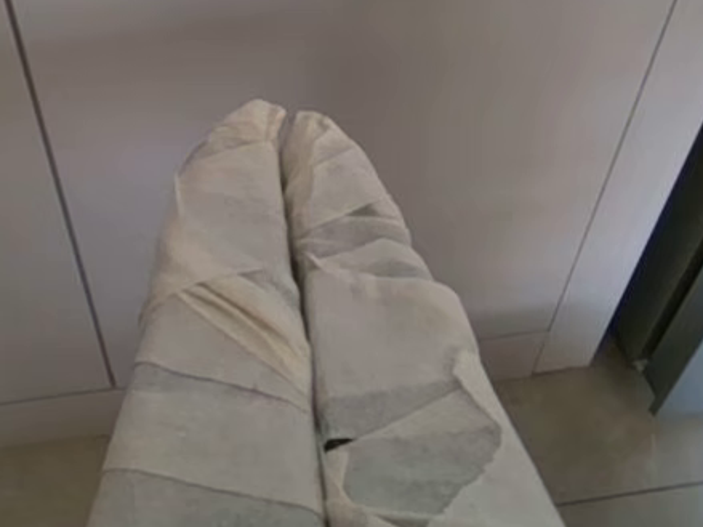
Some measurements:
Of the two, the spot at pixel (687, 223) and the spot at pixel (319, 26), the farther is the spot at pixel (687, 223).
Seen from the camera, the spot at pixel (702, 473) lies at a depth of 1189 millimeters.
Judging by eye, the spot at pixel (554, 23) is 768 millimeters from the camera.
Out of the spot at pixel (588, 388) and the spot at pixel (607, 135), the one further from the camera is the spot at pixel (588, 388).
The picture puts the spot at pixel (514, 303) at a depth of 1092 millimeters.
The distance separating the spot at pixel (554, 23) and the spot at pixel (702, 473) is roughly 613 millimeters.
